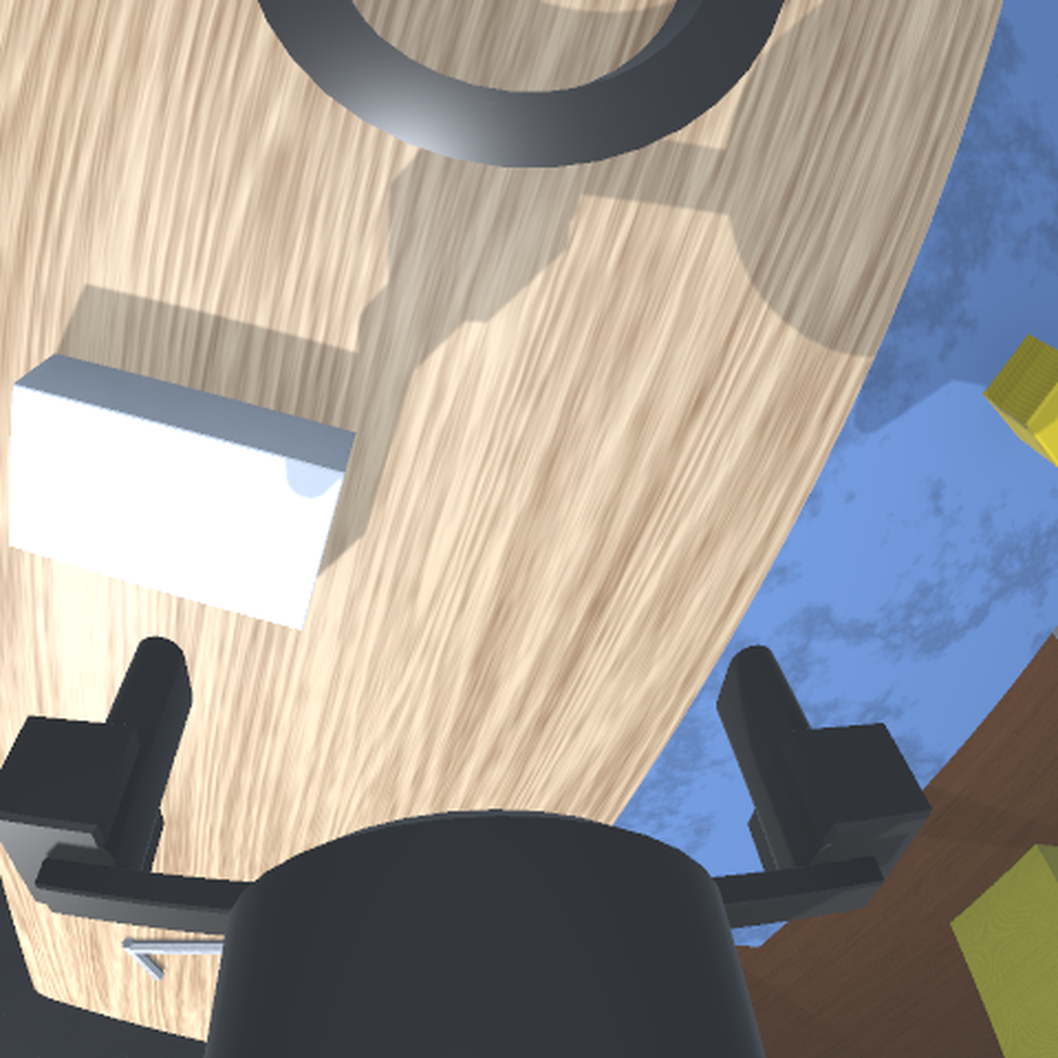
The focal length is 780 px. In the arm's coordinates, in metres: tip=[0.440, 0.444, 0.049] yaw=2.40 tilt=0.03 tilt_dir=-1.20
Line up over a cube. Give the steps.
Cube: at (1045, 400)
Going straight down, the gripper lands at: (458, 525)
Offset right in the image ≈ 0.150 m
Offset up in the image ≈ 0.056 m
Image right, in the arm's axes = (cos(yaw), sin(yaw)) = (cos(2.40), sin(2.40)) = (-0.737, 0.675)
Image up, in the arm's axes = (-sin(yaw), cos(yaw)) = (-0.675, -0.737)
Move = offset right · image right + offset up · image up = 0.150 · (-0.737, 0.675) + 0.056 · (-0.675, -0.737) = (-0.148, 0.060) m
Goal = tip + move = (0.440, 0.444) + (-0.148, 0.060) = (0.292, 0.504) m
Length of the move = √((-0.148)² + 0.060²) = 0.160 m
Already lined up (within 0.02 m)? 0.160 ≥ 0.02, so no
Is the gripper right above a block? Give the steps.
Block: at (173, 488)
Going straight down, the gripper lands at: (458, 525)
Offset right in the image ≈ -0.066 m
Offset up in the image ≈ 0.021 m
Image right, in the arm's axes = (cos(yaw), sin(yaw)) = (cos(2.40), sin(2.40)) = (-0.737, 0.675)
Image up, in the arm's axes = (-sin(yaw), cos(yaw)) = (-0.675, -0.737)
Move = offset right · image right + offset up · image up = -0.066 · (-0.737, 0.675) + 0.021 · (-0.675, -0.737) = (0.034, -0.060) m
Goal = tip + move = (0.440, 0.444) + (0.034, -0.060) = (0.474, 0.384) m
Length of the move = √(0.034² + (-0.060)²) = 0.069 m
Lined up (within 0.02 m)? 0.069 ≥ 0.02, so no
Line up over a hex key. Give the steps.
Hex key: at (166, 946)
Going straight down, the gripper lands at: (458, 525)
Offset right in the image ≈ -0.125 m
Offset up in the image ≈ -0.230 m
Image right, in the arm's axes = (cos(yaw), sin(yaw)) = (cos(2.40), sin(2.40)) = (-0.737, 0.675)
Image up, in the arm's axes = (-sin(yaw), cos(yaw)) = (-0.675, -0.737)
Move = offset right · image right + offset up · image up = -0.125 · (-0.737, 0.675) + (-0.230) · (-0.675, -0.737) = (0.247, 0.085) m
Goal = tip + move = (0.440, 0.444) + (0.247, 0.085) = (0.687, 0.529) m
Length of the move = √(0.247² + 0.085²) = 0.261 m
Already lined up (within 0.02 m)? 0.261 ≥ 0.02, so no
